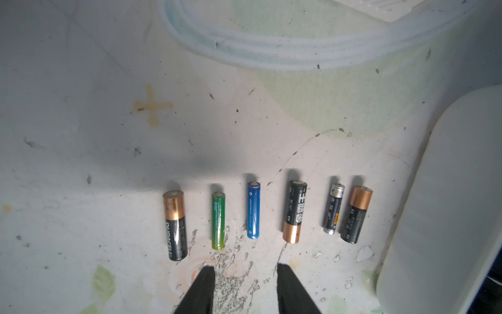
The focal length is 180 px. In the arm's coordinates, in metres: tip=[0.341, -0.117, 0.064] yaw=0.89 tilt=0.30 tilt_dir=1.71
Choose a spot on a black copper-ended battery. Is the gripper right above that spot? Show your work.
Black copper-ended battery: pixel (293, 218)
Where the gripper would land: (233, 215)
Offset right in the picture ~ 0.047 m
Offset up in the picture ~ -0.001 m
Picture right, in the arm's axes = (cos(yaw), sin(yaw)) = (cos(0.89), sin(0.89)) = (0.629, 0.777)
Picture up, in the arm's axes = (-sin(yaw), cos(yaw)) = (-0.777, 0.629)
Move = offset right * picture right + offset up * picture up = 0.047 * (0.629, 0.777) + (-0.001) * (-0.777, 0.629) = (0.030, 0.036) m
New position = tip + move = (0.341, -0.117) + (0.030, 0.036) = (0.371, -0.081) m
Distance to move = sqrt(0.030**2 + 0.036**2) = 0.047 m
Lined up (within 0.02 m)? 0.047 >= 0.02, so no
